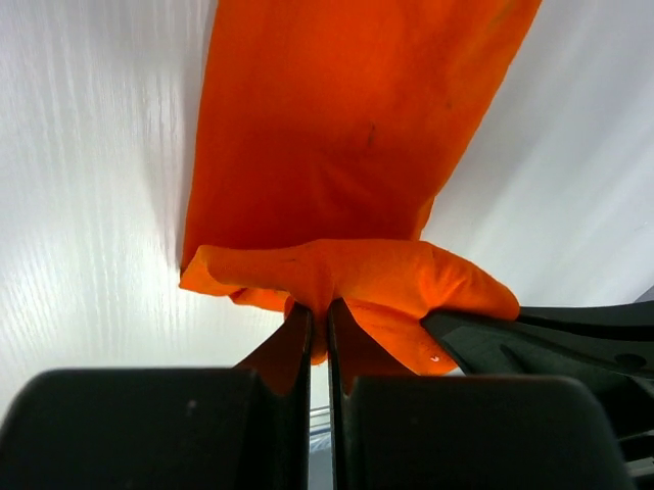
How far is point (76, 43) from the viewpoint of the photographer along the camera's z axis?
0.139 meters

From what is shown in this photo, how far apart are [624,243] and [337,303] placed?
1.308 ft

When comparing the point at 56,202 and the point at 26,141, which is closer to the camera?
the point at 26,141

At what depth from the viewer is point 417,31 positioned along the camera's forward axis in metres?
0.163

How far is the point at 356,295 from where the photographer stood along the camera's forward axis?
143 millimetres

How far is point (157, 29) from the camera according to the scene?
14.4 centimetres

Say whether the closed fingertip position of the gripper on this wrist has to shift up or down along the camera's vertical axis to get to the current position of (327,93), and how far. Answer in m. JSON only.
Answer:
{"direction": "up", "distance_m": 0.085}

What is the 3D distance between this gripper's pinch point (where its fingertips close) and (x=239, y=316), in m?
0.149

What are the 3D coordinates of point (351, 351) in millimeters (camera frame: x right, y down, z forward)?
(5, 23, 87)

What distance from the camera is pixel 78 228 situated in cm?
19.2

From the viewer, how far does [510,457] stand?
0.030 metres

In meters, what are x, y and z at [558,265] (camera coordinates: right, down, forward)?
(0.222, 0.018, 0.384)

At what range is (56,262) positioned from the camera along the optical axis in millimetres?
203

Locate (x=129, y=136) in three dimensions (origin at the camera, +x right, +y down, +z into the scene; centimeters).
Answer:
(-8.4, -4.7, 16.9)

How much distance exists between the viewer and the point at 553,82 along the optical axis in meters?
0.219

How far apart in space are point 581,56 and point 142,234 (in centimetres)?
25.1

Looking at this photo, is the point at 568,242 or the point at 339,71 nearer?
the point at 339,71

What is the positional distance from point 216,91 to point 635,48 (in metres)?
0.229

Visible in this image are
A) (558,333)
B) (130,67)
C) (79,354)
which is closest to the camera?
(130,67)

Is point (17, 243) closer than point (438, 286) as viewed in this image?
No

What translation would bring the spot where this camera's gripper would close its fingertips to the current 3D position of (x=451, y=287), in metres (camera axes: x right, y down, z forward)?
(0.054, -0.002, 0.015)

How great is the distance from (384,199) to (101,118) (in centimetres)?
14.2

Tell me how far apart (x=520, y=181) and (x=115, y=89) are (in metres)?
0.245

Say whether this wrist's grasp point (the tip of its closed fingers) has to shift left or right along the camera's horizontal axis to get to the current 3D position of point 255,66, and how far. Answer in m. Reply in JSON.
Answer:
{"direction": "left", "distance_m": 0.025}

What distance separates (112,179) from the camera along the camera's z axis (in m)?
0.180

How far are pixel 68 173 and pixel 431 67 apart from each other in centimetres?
16.5

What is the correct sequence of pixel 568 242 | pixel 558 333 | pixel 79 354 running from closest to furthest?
1. pixel 558 333
2. pixel 79 354
3. pixel 568 242
